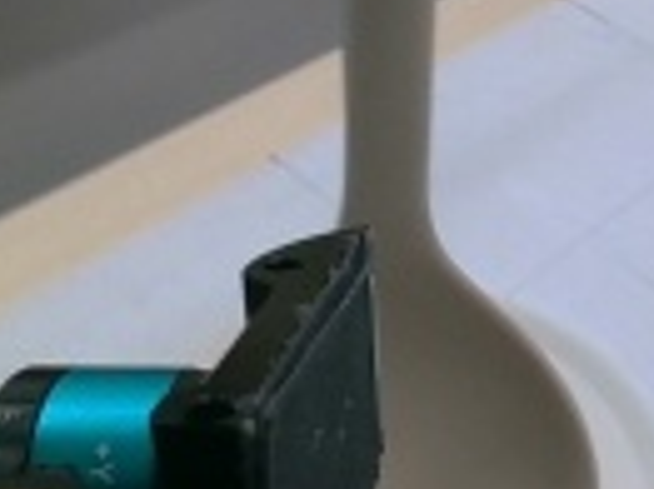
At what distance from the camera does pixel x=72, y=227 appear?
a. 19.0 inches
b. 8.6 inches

a.

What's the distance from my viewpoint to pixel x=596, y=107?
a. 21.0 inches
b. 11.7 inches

a.

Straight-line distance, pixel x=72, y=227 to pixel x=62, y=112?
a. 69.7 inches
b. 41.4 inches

b.

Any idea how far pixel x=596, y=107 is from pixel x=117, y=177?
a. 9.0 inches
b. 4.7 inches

a.

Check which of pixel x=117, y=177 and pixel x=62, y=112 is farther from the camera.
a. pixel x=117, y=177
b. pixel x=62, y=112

b.

